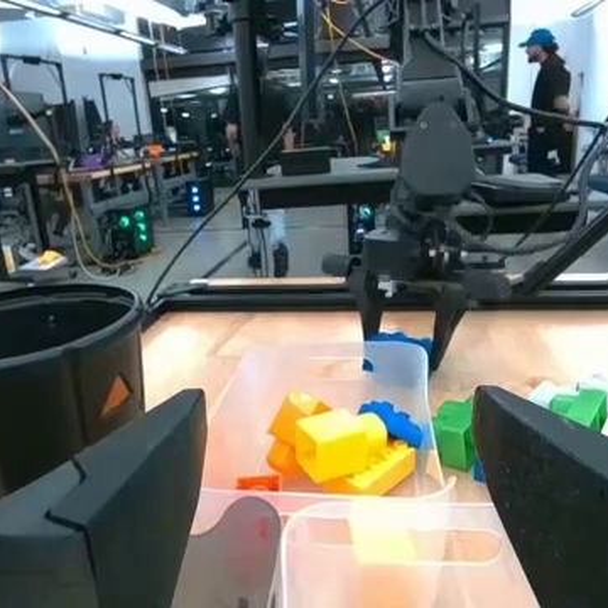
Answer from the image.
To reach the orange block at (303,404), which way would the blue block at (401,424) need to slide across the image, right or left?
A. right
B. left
B
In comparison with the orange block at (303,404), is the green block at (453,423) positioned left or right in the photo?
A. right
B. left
A
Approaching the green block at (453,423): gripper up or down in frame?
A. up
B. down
B
